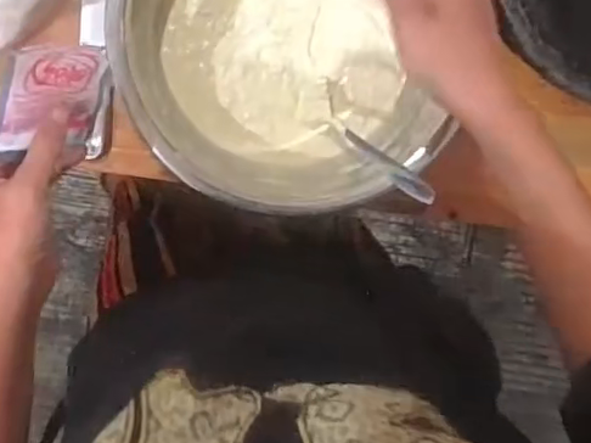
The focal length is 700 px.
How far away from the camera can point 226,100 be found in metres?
0.579

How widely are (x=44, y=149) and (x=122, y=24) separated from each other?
0.134 meters

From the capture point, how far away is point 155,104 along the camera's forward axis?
542 millimetres

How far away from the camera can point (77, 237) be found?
4.489 ft

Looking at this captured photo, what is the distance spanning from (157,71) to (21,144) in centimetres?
17.1

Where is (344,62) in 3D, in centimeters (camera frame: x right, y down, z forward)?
(4.0, -13.5, 59.1)

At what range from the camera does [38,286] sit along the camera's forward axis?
41.4cm

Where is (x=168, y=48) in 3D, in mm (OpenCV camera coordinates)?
(-107, -146, 568)

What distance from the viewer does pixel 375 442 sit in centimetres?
25.1

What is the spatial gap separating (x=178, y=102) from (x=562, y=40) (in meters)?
0.323

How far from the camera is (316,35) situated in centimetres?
58.0

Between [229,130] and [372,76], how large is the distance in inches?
5.10

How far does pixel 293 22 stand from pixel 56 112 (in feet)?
0.770

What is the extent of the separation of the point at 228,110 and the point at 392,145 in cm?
13.8

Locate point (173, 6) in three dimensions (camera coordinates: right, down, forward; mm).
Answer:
(-102, -179, 562)

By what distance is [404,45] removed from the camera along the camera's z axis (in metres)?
0.406

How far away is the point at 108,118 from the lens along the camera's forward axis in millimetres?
596

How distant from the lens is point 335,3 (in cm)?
57.8
